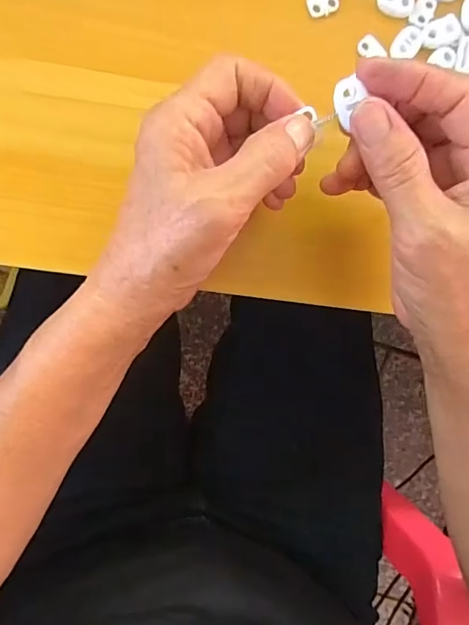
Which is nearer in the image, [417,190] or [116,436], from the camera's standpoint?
[417,190]

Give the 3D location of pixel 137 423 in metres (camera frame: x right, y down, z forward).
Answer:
(-0.085, 0.097, 0.403)

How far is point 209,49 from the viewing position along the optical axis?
290mm

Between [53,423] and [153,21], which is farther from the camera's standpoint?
[153,21]

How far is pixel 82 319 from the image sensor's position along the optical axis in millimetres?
217

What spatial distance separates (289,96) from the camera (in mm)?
218

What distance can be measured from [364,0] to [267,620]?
39.6 cm

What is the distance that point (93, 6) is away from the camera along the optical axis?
0.266 m

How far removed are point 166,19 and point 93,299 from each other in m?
0.181

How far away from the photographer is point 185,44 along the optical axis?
11.27 inches

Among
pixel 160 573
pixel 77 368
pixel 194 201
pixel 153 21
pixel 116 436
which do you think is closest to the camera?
pixel 194 201

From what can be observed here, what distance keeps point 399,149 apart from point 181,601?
1.009 feet

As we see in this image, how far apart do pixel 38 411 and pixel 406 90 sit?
22.1 centimetres

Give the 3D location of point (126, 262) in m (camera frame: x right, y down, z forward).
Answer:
(-0.049, -0.022, 0.210)

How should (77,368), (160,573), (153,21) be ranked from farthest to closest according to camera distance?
(160,573) > (153,21) > (77,368)

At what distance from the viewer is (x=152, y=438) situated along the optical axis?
40.6cm

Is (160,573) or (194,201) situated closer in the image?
(194,201)

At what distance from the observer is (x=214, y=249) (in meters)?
0.204

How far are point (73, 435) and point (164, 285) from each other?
0.105 metres

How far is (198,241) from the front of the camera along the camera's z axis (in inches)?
7.84

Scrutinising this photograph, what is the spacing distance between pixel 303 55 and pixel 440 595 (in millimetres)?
404

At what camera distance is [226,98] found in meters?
0.215

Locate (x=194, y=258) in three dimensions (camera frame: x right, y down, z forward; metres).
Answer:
(-0.017, -0.023, 0.204)
